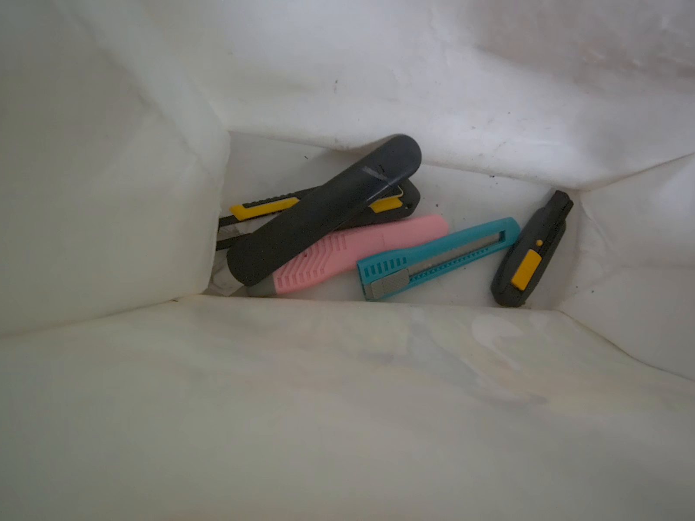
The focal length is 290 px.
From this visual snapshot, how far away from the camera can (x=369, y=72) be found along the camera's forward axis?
141mm

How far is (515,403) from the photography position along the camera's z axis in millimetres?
115

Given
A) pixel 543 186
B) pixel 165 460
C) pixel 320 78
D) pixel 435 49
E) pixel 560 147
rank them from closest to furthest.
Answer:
pixel 165 460, pixel 435 49, pixel 320 78, pixel 560 147, pixel 543 186

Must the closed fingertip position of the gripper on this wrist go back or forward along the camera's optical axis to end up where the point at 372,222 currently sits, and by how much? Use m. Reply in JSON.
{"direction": "forward", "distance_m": 0.114}

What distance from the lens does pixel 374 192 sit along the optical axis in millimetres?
188

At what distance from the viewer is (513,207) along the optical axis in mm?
246

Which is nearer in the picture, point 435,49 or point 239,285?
point 435,49

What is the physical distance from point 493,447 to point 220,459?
81 millimetres

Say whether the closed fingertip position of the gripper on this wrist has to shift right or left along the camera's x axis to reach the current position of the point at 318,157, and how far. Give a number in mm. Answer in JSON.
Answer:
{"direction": "left", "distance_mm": 29}

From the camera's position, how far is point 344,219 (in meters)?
0.194

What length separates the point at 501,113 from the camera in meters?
0.157

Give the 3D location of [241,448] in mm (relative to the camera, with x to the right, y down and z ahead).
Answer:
(-28, 48, 82)

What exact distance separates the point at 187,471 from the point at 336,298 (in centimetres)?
14.7

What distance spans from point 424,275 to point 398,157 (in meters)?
0.085

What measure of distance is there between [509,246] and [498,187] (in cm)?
5.0

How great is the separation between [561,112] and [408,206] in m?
0.101

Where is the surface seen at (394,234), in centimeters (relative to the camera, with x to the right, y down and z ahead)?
(3.5, -1.8, 21.3)

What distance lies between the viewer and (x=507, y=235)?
23.1 cm

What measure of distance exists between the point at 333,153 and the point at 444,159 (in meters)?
0.086

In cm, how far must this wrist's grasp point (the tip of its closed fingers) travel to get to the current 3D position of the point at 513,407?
6.2

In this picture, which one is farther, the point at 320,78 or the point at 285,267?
the point at 285,267

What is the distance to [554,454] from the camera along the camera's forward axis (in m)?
0.088

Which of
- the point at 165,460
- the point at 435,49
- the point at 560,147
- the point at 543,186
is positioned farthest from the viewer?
the point at 543,186

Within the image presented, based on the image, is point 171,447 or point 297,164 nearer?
point 171,447

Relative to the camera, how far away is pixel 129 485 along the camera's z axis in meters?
0.069

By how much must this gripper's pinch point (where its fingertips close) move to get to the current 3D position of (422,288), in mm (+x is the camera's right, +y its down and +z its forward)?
(54, -29, 134)

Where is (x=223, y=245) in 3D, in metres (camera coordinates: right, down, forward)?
(-0.083, -0.009, 0.204)
